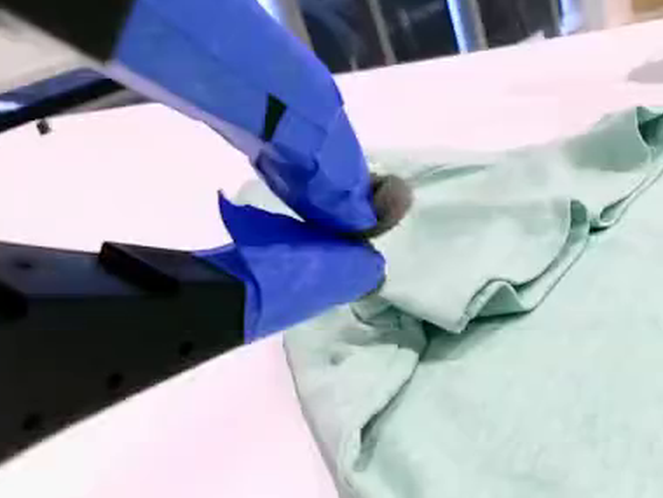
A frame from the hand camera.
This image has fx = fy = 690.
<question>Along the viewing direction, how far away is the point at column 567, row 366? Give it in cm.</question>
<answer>7.9</answer>
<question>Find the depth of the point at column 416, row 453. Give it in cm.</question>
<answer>7.7</answer>
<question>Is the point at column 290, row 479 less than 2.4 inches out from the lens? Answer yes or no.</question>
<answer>No.</answer>
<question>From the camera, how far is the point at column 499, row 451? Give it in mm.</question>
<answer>72</answer>
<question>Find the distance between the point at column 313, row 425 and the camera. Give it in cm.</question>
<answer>8.9</answer>
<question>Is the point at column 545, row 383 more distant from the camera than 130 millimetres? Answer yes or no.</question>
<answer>No.</answer>
